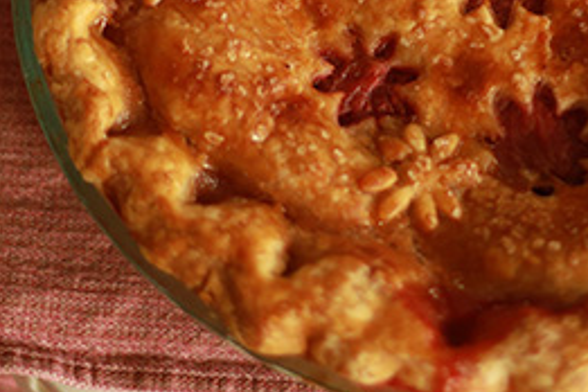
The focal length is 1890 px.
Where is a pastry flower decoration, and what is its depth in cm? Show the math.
Location: (420, 176)
Edges: (361, 190), (480, 158)
Apparent size = √((480 - 361)² + (190 - 158)²) = 123 px
Real size ≈ 3.2 cm
Distance = focal length × real size / apparent size = 1890 × 3.2 / 123 = 49.2 cm
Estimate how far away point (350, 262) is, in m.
0.463
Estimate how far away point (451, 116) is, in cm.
49.1
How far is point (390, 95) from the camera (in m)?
0.496
